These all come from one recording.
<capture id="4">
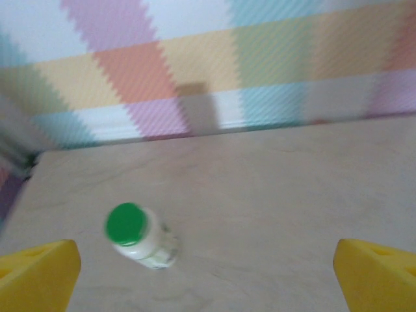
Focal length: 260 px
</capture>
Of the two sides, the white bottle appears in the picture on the left.
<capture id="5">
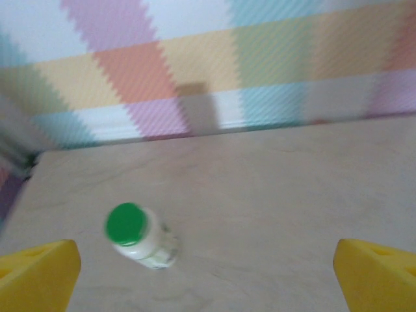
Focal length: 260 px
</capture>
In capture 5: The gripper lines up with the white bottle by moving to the left.
